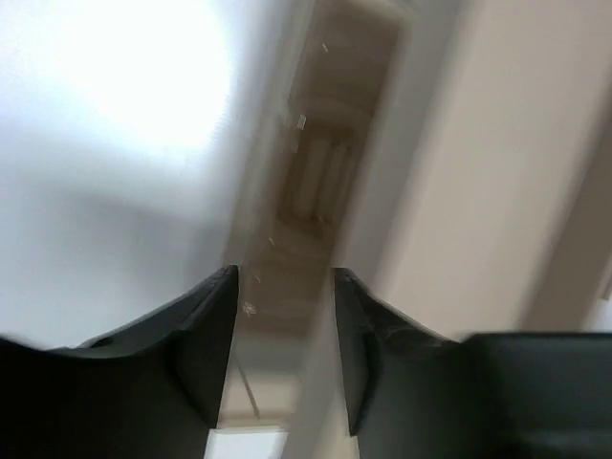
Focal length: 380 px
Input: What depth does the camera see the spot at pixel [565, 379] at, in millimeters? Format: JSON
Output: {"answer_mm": 31}
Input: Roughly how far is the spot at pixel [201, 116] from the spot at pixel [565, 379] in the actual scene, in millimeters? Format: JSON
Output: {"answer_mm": 350}
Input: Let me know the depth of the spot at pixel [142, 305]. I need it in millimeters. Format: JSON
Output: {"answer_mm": 367}
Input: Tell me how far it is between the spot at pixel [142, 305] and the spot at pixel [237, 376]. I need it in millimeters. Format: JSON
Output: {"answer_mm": 132}
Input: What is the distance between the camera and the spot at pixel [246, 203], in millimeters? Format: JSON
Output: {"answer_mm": 372}
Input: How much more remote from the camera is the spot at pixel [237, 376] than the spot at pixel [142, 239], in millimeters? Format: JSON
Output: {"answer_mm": 65}
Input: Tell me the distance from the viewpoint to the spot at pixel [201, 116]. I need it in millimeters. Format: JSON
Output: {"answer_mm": 342}
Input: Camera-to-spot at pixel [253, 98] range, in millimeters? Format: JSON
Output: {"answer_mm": 354}
